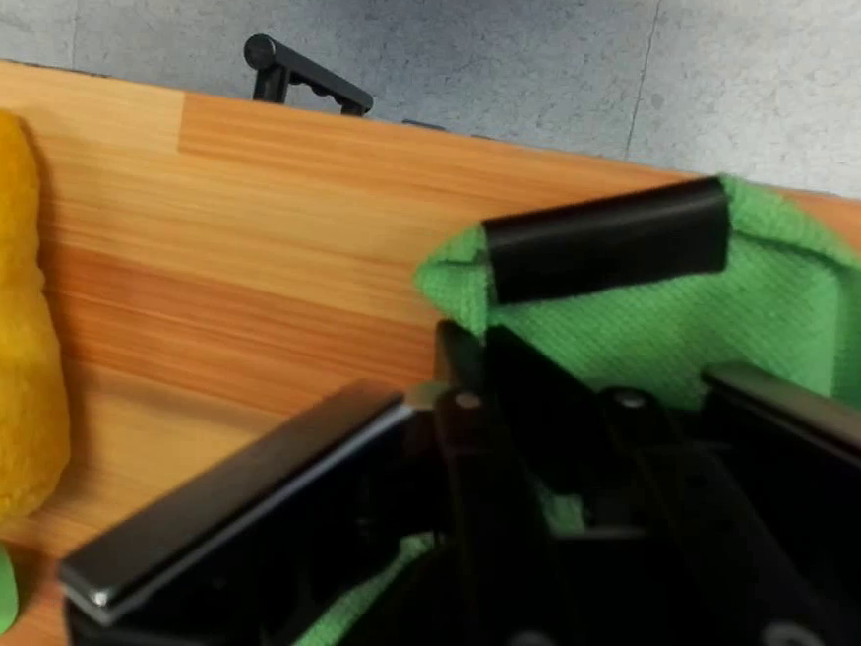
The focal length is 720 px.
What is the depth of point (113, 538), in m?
0.09
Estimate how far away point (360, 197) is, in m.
0.18
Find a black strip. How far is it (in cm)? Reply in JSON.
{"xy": [610, 242], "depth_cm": 15.9}
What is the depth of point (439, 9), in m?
0.73
